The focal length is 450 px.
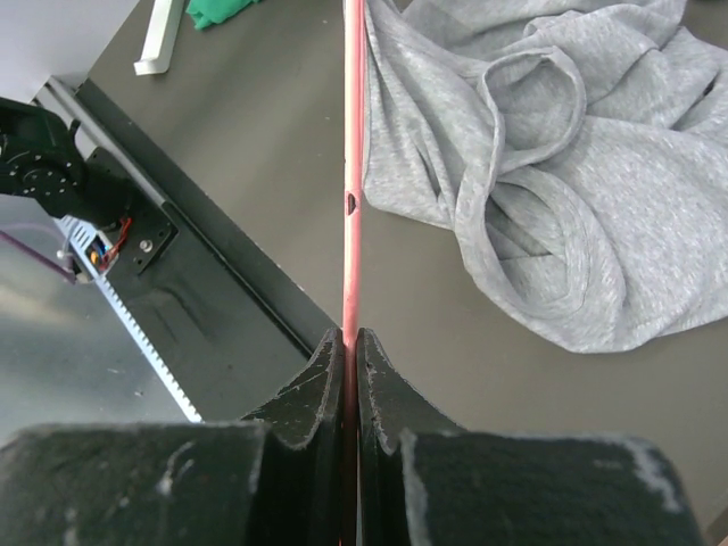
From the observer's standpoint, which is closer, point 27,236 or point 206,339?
point 206,339

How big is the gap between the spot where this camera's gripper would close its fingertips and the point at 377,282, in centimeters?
24.1

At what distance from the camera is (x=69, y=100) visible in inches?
24.89

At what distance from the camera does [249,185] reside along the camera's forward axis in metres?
0.47

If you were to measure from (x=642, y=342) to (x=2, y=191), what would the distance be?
541 millimetres

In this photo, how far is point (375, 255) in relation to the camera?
1.297 ft

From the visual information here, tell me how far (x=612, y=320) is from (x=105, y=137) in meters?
0.61

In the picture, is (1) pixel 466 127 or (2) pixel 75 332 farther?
(2) pixel 75 332

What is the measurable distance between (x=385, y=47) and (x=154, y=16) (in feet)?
1.22

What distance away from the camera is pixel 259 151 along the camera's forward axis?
0.47 metres

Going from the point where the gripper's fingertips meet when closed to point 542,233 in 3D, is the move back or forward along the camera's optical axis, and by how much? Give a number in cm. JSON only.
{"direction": "forward", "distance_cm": 16.5}

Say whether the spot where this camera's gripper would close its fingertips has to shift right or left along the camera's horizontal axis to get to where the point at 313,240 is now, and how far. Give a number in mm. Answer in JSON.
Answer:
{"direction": "left", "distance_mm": 44}

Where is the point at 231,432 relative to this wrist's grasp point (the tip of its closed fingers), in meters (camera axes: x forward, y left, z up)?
(-0.115, 0.006, 0.008)

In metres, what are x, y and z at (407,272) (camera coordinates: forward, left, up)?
(0.380, -0.037, 0.004)

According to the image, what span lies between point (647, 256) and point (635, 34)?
14.6cm

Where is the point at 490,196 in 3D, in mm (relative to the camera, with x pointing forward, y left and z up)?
(341, -97, 62)

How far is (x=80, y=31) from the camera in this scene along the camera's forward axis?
0.64 meters

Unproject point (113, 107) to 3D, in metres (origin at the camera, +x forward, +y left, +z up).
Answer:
(0.595, 0.338, 0.229)

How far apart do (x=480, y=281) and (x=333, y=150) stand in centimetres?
20.3

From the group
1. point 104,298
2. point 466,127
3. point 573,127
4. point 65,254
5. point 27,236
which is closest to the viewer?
point 573,127

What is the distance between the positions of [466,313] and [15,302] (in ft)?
1.91

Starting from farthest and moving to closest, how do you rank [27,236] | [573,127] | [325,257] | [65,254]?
[27,236] > [65,254] > [325,257] > [573,127]

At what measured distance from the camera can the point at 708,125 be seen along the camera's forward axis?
28.7 centimetres

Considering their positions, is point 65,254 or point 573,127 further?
point 65,254

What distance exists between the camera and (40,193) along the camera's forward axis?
423mm

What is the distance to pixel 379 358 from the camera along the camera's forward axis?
0.370 feet

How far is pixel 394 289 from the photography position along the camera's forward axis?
382 millimetres
